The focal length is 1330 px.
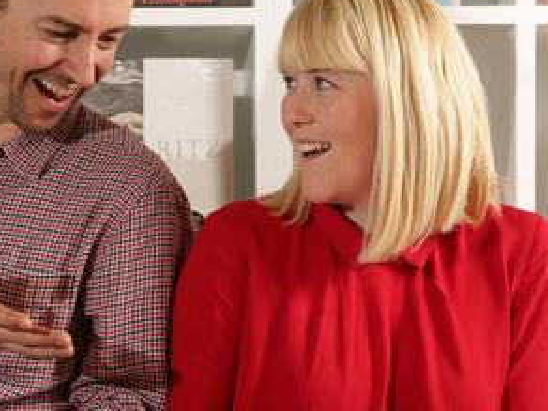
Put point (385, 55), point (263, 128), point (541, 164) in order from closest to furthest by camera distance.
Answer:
point (385, 55) → point (263, 128) → point (541, 164)

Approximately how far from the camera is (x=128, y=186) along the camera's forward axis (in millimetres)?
1589

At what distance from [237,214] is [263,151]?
61cm

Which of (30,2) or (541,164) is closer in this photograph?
(30,2)

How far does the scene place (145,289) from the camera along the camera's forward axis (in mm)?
1538

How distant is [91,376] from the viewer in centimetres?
155

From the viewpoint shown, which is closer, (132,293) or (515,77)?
(132,293)

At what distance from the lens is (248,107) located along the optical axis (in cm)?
246

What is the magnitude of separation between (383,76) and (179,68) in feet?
2.48

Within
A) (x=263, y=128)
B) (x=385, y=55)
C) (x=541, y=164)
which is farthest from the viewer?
(x=541, y=164)

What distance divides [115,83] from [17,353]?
85 centimetres

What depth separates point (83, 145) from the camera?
64.4 inches

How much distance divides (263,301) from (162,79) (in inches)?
30.4

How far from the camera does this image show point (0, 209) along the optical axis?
62.2 inches

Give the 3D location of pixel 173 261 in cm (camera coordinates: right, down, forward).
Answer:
(-12, 7, 158)

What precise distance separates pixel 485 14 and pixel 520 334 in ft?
2.75

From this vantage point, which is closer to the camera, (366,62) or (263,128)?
(366,62)

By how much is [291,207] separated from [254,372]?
0.70 ft

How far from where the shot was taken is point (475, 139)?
1.58m

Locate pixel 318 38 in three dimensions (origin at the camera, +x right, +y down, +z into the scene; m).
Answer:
(0.05, -0.19, 1.53)

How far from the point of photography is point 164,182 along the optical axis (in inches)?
63.5

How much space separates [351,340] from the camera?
150 centimetres

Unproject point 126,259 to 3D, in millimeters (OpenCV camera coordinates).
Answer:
(-171, 63, 1543)
